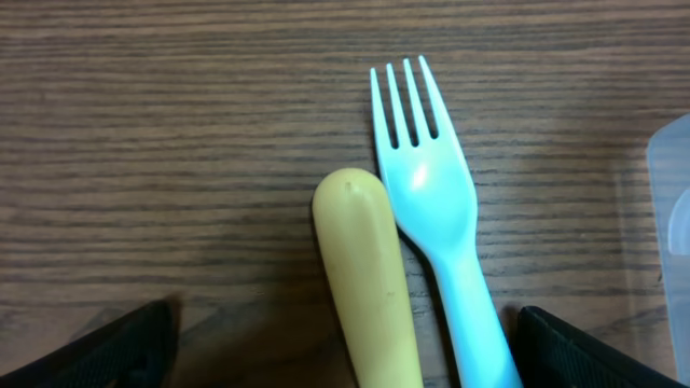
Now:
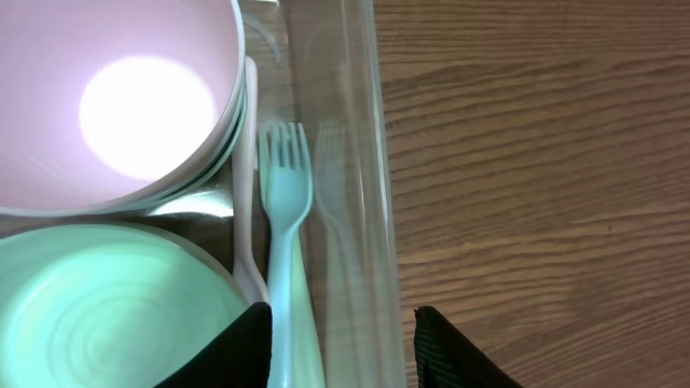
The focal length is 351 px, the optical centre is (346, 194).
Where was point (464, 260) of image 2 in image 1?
out of view
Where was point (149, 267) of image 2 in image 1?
out of view
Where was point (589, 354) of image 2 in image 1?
out of view
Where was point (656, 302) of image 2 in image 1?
out of view
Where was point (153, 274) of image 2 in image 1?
out of view
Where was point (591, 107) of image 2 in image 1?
out of view
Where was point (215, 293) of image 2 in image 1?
out of view
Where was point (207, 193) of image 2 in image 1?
out of view
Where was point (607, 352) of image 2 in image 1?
out of view
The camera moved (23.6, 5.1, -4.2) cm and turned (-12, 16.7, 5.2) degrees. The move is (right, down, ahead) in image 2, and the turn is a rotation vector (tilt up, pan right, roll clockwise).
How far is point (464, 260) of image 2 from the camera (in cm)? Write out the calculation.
Match in image 1: out of view, so can't triangulate
Estimated depth ~ 23.3 cm
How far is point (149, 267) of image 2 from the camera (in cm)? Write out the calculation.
Match in image 1: out of view, so can't triangulate
Estimated depth ~ 16.3 cm
